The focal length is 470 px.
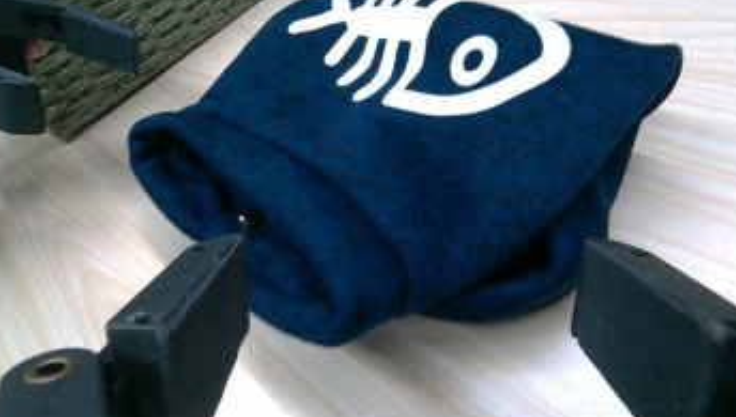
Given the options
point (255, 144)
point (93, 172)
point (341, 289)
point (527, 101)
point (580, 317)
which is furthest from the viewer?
point (93, 172)

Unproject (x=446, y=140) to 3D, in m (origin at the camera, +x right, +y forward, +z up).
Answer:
(0.029, 0.173, 0.025)

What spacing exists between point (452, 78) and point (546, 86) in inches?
1.52

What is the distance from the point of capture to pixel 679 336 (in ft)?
0.211

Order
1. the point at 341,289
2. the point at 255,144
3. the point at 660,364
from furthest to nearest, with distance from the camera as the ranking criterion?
1. the point at 255,144
2. the point at 341,289
3. the point at 660,364

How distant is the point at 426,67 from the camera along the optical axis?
0.200m

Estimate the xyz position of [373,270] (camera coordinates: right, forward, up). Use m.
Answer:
(0.002, 0.135, -0.018)

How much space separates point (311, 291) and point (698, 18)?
0.245 metres

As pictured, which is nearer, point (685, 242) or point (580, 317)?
point (580, 317)

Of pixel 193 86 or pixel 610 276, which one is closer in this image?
pixel 610 276

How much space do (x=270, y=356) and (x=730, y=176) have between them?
19.5cm

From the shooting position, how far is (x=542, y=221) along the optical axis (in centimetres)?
14.8

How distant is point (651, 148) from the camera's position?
0.200 m

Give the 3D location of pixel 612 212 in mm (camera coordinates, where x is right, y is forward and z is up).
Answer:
(98, 186, -2)

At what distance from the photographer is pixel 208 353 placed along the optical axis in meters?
0.076

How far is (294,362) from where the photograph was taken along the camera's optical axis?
18.3 centimetres

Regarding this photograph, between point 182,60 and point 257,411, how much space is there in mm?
300

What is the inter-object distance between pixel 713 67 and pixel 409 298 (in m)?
0.193

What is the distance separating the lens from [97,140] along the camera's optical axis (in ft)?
1.100

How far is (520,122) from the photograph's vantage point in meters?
0.165

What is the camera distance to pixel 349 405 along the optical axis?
16.6cm

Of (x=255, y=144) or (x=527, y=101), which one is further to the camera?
(x=255, y=144)

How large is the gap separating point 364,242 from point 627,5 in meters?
0.229
